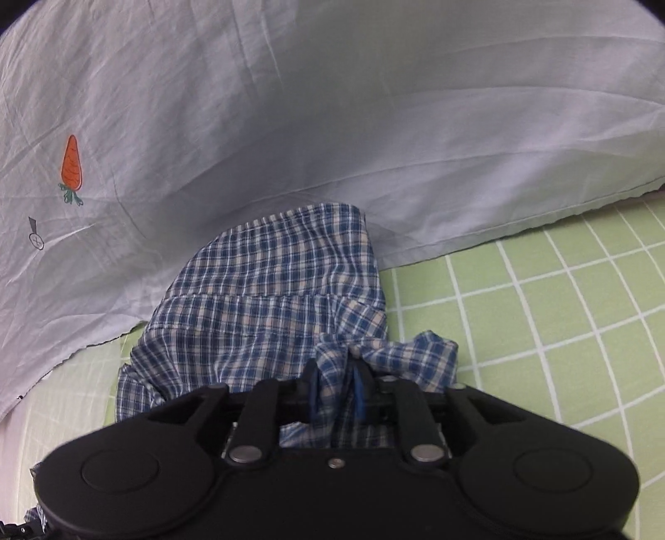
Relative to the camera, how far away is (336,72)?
0.429ft

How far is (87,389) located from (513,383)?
420 millimetres

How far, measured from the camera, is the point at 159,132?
15.1 centimetres

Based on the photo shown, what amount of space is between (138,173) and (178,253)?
0.085 metres

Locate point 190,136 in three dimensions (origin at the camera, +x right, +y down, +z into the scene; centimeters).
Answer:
(-9.1, -9.2, 15.6)

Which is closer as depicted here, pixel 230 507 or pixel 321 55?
pixel 230 507

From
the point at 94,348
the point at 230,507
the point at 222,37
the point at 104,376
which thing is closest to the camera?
the point at 230,507

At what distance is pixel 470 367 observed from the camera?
0.485 feet

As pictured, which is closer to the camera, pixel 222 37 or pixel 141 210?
pixel 222 37

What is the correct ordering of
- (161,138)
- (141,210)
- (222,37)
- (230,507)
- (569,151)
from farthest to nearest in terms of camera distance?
(141,210) → (161,138) → (569,151) → (222,37) → (230,507)

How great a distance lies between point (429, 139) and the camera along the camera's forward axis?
0.523 ft

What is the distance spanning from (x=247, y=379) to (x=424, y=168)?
163 millimetres

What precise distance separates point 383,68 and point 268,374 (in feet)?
0.589

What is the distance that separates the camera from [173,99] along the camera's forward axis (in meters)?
0.136

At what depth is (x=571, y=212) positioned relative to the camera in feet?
0.526

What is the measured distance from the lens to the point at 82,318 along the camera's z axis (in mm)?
311

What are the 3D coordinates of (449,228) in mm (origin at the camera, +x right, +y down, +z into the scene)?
(71, -38, 189)

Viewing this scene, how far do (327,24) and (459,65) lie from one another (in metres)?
0.071

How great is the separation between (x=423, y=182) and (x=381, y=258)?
6.0 centimetres

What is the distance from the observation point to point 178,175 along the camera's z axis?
17.8 centimetres

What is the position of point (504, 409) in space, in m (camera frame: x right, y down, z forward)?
(0.044, 0.033, 0.070)

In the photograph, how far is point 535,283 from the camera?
16.0 centimetres

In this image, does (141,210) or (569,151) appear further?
(141,210)
